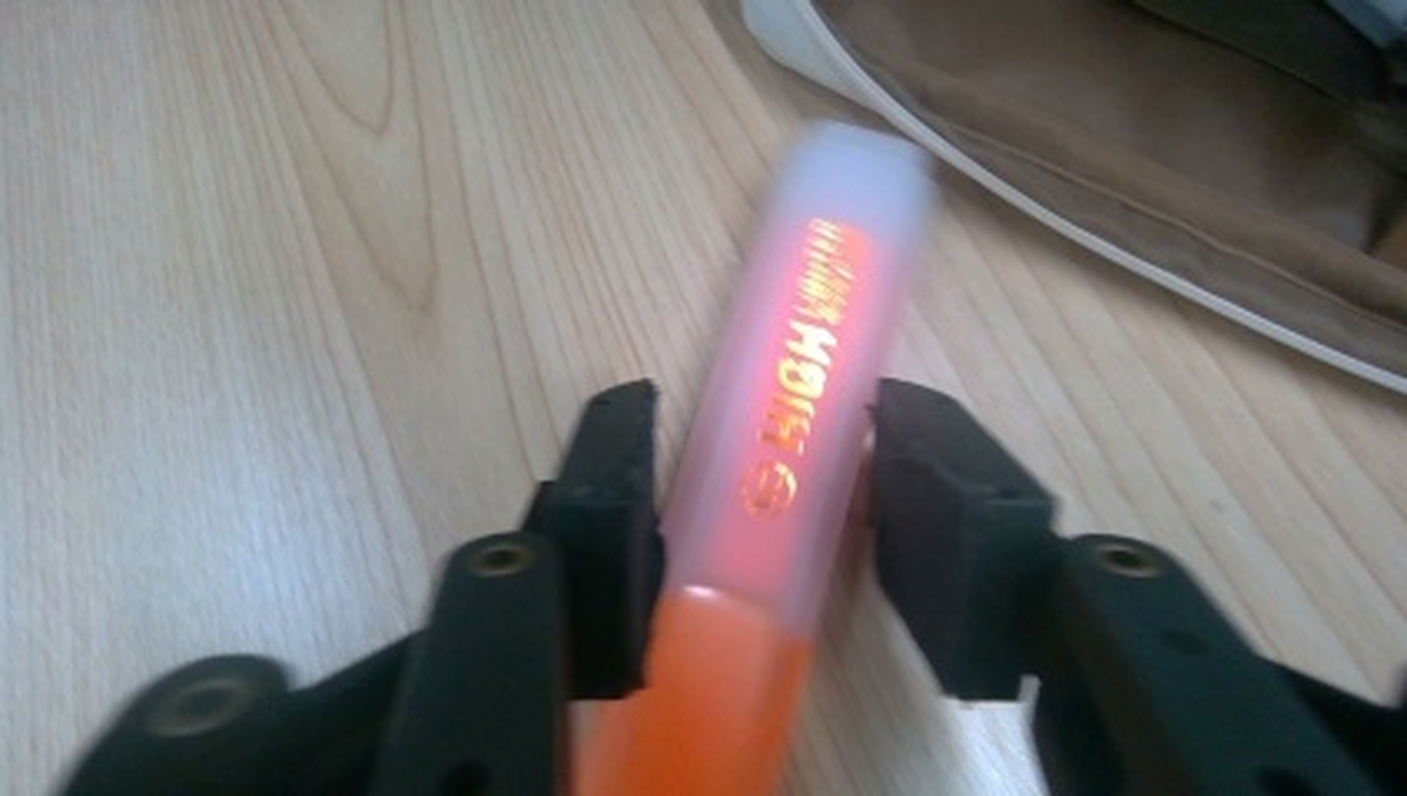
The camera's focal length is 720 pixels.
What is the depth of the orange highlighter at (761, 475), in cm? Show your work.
Actual span ≈ 2.1 cm
Edges: (688, 451), (849, 504)
Apparent span = √((849 - 688)² + (504 - 451)²) = 169 px
Distance from the camera = focal length × actual span / apparent span = 720 × 2.1 / 169 = 8.9 cm
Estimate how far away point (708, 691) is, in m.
0.079
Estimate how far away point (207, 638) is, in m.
0.106
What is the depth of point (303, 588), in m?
0.109
